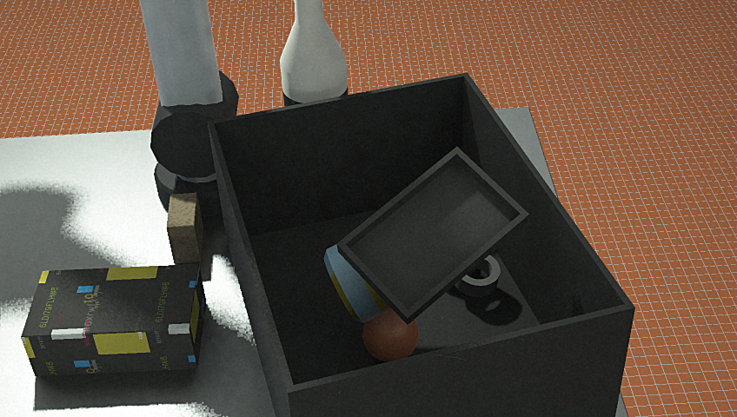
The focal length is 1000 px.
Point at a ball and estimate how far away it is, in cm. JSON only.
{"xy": [390, 336], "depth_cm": 98.9}
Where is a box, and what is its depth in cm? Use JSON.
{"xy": [116, 320], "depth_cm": 100.8}
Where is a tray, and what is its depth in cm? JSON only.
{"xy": [432, 234], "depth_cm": 95.2}
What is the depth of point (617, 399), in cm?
91.4
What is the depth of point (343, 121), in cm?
112.6
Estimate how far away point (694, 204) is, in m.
2.578
